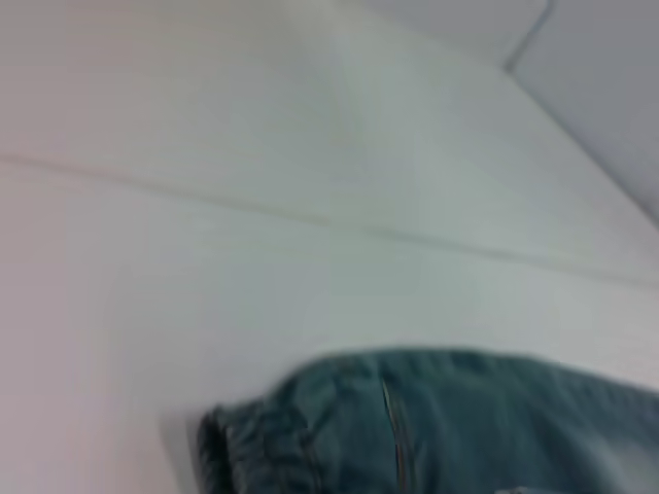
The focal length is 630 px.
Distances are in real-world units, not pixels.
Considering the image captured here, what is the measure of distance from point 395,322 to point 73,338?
0.675 ft

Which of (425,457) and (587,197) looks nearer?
(425,457)

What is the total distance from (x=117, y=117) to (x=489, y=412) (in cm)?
30.5

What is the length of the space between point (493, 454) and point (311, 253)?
0.546ft

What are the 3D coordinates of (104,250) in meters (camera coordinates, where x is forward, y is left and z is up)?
(0.328, 0.113, 0.000)

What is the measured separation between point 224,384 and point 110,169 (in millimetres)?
158

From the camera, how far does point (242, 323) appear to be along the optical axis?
33.9cm

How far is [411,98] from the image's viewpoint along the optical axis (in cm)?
78.2

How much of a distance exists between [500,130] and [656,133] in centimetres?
26.9

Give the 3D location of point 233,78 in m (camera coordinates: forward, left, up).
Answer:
(0.560, 0.079, 0.153)

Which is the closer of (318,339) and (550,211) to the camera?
(318,339)

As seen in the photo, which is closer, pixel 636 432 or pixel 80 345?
pixel 80 345

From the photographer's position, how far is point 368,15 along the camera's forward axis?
0.98 m

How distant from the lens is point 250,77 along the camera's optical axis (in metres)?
0.58

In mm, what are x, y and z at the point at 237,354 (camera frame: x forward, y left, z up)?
(321, 44, -54)

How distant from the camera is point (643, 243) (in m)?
0.82

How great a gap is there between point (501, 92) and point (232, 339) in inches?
34.11

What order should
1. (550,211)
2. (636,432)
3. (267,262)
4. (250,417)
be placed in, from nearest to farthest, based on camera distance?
(250,417), (267,262), (636,432), (550,211)

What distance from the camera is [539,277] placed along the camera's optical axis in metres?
0.58

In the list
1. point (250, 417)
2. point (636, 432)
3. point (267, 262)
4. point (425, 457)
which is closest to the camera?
point (250, 417)

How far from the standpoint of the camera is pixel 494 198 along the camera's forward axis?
673 mm

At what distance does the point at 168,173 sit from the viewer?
40.6cm

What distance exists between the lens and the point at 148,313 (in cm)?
31.2
